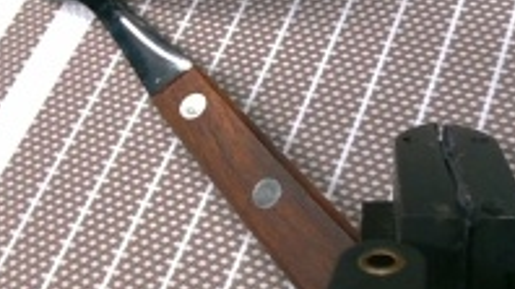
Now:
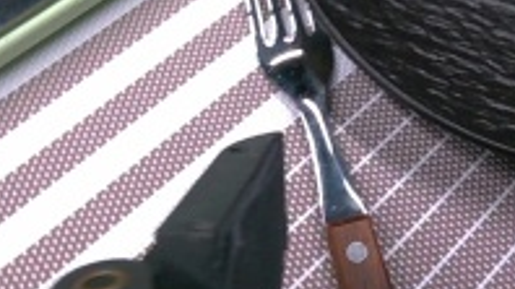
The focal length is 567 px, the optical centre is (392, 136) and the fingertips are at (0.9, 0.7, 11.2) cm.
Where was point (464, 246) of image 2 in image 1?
[333, 53]
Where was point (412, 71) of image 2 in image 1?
out of view
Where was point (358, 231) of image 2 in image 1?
[186, 85]
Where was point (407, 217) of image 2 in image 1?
[254, 57]
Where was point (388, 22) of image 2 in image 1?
out of view
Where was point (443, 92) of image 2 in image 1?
out of view
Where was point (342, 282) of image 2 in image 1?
[191, 145]
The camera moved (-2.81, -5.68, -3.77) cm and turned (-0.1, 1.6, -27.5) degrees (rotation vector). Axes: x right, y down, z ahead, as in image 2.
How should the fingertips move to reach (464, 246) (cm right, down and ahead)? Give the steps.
In image 1: (333, 53)
Lens distortion: small
With the camera's turn undone = (333, 53) rotated by (0.1, -1.6, 27.5) degrees = (363, 30)
Parallax in y = 30 - 246 = -216 px
Pixels from centre = 30 - 136 = -106 px
Depth = (focal length × move down - pixels from centre × move ahead) / parallax = (567 × (-5.68) - (-106) × (-3.77)) / (-216) = (-3220.56 - 399.62) / (-216) = -3620.18 / (-216) = 16.8 cm
Right of the camera = (x - centre x) × depth / focal length = (464 - 392) × 16.8 / 567 = 2.1 cm
Down from the camera = (y - centre y) × depth / focal length = (246 - 136) × 16.8 / 567 = 3.3 cm
From the fingertips = (right, down, depth) - fingertips = (2.1, 3.3, 16.8) - (0.9, 0.7, 11.2) = (1.2, 2.6, 5.6) cm
Is that point where the fingertips would close? no
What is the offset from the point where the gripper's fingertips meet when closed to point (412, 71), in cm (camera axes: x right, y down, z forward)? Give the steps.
In image 1: out of view, so can't triangulate
Depth ≈ 16.6 cm
Right of the camera = (x - centre x) × depth / focal length = (412 - 392) × 16.6 / 567 = 0.6 cm
Down from the camera = (y - centre y) × depth / focal length = (71 - 136) × 16.6 / 567 = -1.9 cm
From the fingertips = (right, down, depth) - fingertips = (0.6, -1.9, 16.6) - (0.9, 0.7, 11.2) = (-0.3, -2.6, 5.4) cm
Is that point where the fingertips would close? no
